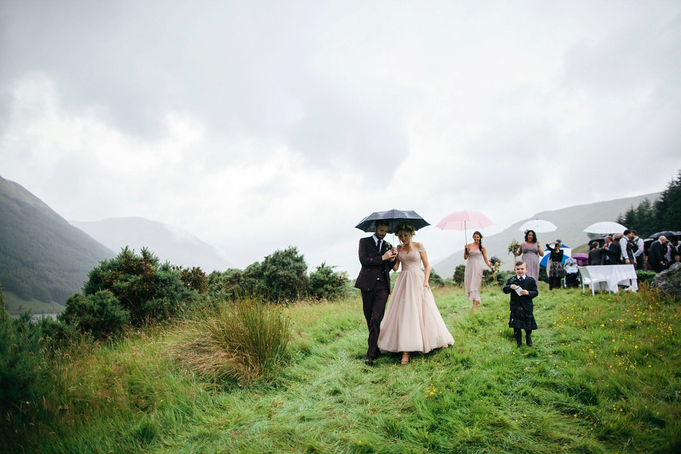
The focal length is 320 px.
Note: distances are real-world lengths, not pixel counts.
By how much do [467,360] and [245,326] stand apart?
377 cm

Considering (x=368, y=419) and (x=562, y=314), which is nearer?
(x=368, y=419)

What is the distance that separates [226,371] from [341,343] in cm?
259

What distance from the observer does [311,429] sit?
3.83 m

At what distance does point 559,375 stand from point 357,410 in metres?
3.04

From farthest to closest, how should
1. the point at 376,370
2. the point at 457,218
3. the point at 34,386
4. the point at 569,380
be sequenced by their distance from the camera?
the point at 457,218
the point at 376,370
the point at 569,380
the point at 34,386

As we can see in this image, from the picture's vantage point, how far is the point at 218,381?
5.00 metres

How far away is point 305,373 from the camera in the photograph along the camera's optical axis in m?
5.52

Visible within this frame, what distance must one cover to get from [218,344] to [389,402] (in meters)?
2.96

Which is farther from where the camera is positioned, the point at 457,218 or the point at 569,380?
the point at 457,218

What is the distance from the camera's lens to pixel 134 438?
3.69 metres

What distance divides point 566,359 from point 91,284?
10.2 m

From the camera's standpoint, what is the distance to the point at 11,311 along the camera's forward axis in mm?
5309

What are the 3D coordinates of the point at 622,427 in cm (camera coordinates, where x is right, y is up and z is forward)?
(311, -221, 358)

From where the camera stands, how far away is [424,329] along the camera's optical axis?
5871mm

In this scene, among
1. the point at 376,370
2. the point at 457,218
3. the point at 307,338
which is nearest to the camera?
the point at 376,370

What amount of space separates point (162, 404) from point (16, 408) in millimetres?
1477

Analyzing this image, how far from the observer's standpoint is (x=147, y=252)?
9.02 metres

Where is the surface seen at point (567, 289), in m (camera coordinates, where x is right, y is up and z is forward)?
(9.28, -2.54, 13.26)

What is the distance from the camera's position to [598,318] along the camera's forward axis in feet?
23.0

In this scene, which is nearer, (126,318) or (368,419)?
(368,419)

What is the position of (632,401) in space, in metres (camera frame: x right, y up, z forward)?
(3.54, -2.12, 3.94)

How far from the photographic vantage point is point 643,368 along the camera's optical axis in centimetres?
466
